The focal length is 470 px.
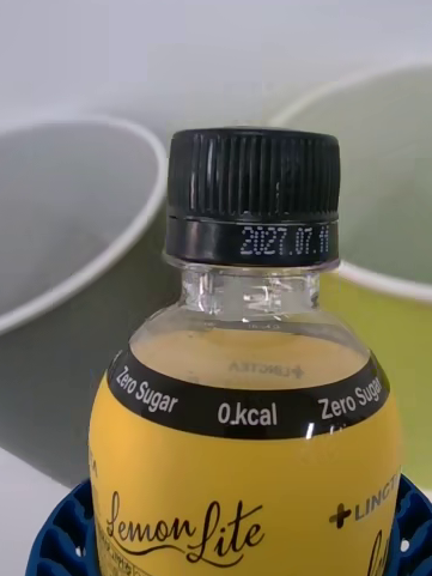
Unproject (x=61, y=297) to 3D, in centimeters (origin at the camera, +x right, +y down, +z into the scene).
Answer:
(-7.0, 0.5, 21.8)

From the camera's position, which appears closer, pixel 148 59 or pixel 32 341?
pixel 32 341

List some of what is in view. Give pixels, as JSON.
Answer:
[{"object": "gray bin", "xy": [40, 253]}, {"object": "bottle", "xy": [249, 467]}]

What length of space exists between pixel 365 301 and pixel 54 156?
0.246 meters

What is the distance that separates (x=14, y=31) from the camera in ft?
1.002

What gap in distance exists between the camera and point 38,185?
345 millimetres

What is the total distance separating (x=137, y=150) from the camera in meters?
0.305

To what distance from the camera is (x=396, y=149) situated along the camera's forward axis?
31.9 cm

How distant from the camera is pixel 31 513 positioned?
39.2 centimetres

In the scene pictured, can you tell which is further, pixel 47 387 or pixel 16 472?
pixel 16 472

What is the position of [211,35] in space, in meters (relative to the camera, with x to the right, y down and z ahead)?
(-0.003, -0.156, 0.298)

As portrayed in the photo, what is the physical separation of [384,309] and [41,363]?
16.6 cm

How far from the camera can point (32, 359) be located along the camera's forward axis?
0.232 m

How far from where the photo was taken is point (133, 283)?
0.244 m

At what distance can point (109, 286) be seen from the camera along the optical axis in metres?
0.231

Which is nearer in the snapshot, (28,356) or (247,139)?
(247,139)

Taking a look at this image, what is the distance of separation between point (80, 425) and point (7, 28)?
250 millimetres

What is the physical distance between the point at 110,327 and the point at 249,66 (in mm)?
191
